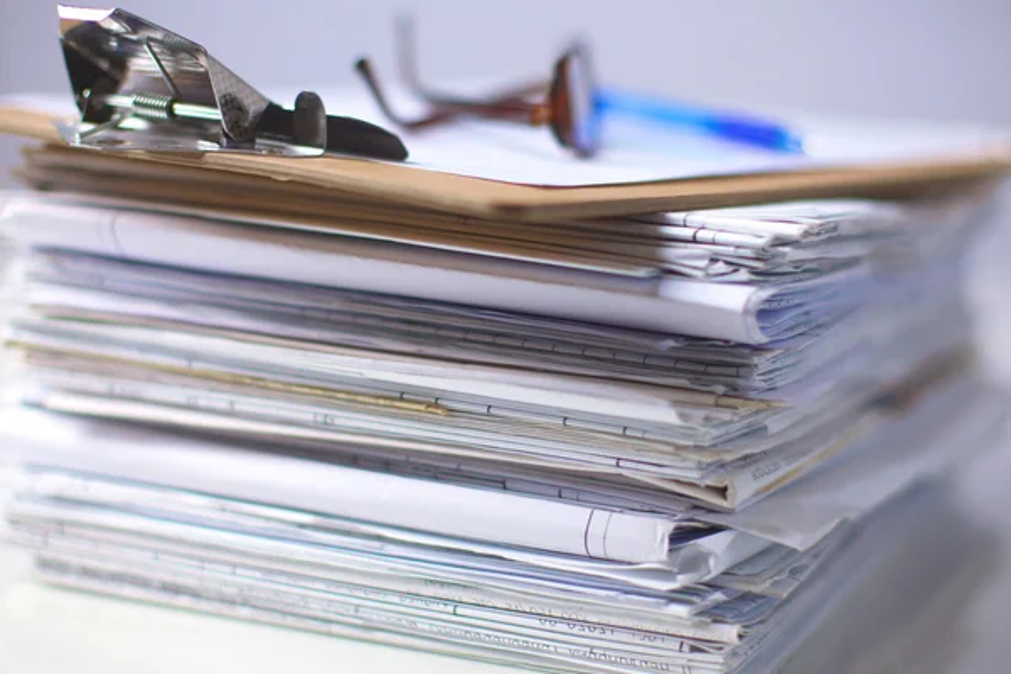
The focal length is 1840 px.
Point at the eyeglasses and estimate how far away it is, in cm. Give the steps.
Location: (511, 103)
Opposite edges: (356, 69), (595, 110)
Apparent size = sqrt((595 - 356)^2 + (110 - 69)^2) = 242 px
Actual size ≈ 11.7 cm
Distance from the camera = focal length * actual size / apparent size = 1840 * 11.7 / 242 = 89.0 cm
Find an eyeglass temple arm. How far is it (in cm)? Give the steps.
Location: (455, 106)
Opposite edges: (373, 95), (548, 120)
Apparent size = sqrt((548 - 373)^2 + (120 - 95)^2) = 177 px
Actual size ≈ 8.8 cm
Distance from the camera = focal length * actual size / apparent size = 1840 * 8.8 / 177 = 91.5 cm
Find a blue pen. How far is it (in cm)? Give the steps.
Location: (700, 120)
Opposite edges: (595, 96), (802, 142)
Apparent size = sqrt((802 - 595)^2 + (142 - 96)^2) = 212 px
Actual size ≈ 11.1 cm
Distance from the camera = focal length * actual size / apparent size = 1840 * 11.1 / 212 = 96.3 cm
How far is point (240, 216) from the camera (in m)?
0.719
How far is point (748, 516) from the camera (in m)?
0.694
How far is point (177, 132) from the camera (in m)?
0.724
